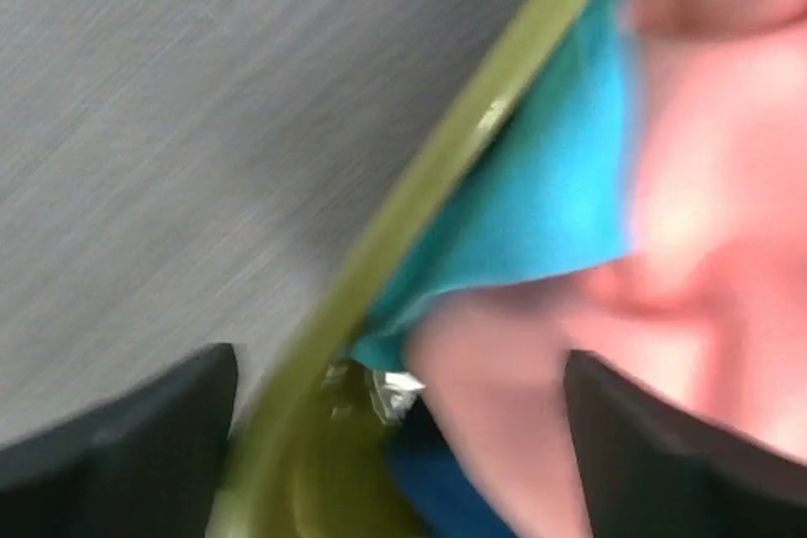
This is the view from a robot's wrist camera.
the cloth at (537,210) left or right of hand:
right
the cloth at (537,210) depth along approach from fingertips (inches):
1
